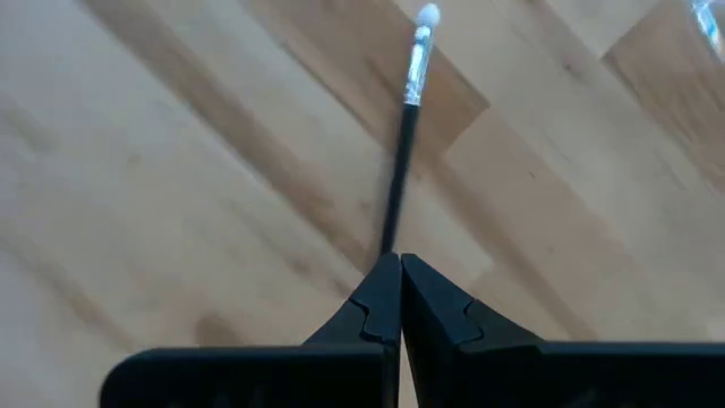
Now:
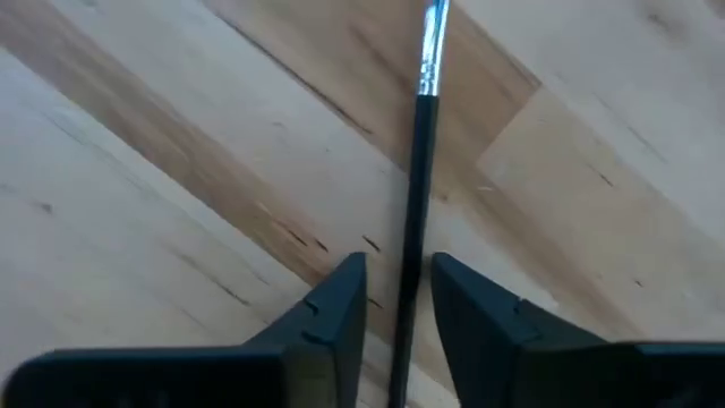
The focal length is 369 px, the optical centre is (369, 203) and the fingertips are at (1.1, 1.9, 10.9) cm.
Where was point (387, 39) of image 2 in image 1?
[388, 66]
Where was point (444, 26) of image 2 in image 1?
[426, 61]
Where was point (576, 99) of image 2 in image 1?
[513, 117]
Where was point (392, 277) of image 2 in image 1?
[377, 228]
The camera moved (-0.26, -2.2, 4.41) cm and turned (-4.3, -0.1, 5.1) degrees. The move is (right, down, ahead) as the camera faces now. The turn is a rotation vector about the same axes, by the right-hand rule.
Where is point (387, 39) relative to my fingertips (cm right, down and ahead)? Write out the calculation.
Match in image 1: (388, 66)
Lens distortion: small
Without the rotation = (388, 66) rotated by (4.3, 0.1, -5.1) degrees = (375, 32)
Disparity in x = 375 - 387 = -12 px
Pixels from centre = 375 - 369 = 6 px
Depth = (focal length × move right - pixels from centre × move ahead) / disparity = (369 × (-0.26) - 6 × 4.41) / (-12) = (-95.94 - 26.46) / (-12) = -122.4 / (-12) = 10.2 cm
Right of the camera = (x - centre x) × depth / focal length = (387 - 369) × 10.2 / 369 = 0.5 cm
Down from the camera = (y - centre y) × depth / focal length = (39 - 203) × 10.2 / 369 = -4.5 cm
From the fingertips = (right, down, depth) - fingertips = (0.5, -4.5, 10.2) - (1.1, 1.9, 10.9) = (-0.6, -6.4, -0.7) cm
Between the fingers? no
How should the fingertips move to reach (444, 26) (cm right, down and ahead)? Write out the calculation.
Match in image 1: (426, 61)
Lens distortion: small
Without the rotation = (426, 61) rotated by (4.3, 0.1, -5.1) degrees = (414, 23)
Disparity in x = 414 - 444 = -30 px
Pixels from centre = 414 - 369 = 45 px
Depth = (focal length × move right - pixels from centre × move ahead) / disparity = (369 × (-0.26) - 45 × 4.41) / (-30) = (-95.94 - 198.45) / (-30) = -294.39 / (-30) = 9.8 cm
Right of the camera = (x - centre x) × depth / focal length = (444 - 369) × 9.8 / 369 = 2.0 cm
Down from the camera = (y - centre y) × depth / focal length = (26 - 203) × 9.8 / 369 = -4.7 cm
From the fingertips = (right, down, depth) - fingertips = (2.0, -4.7, 9.8) - (1.1, 1.9, 10.9) = (0.9, -6.6, -1.1) cm
Between the fingers? no
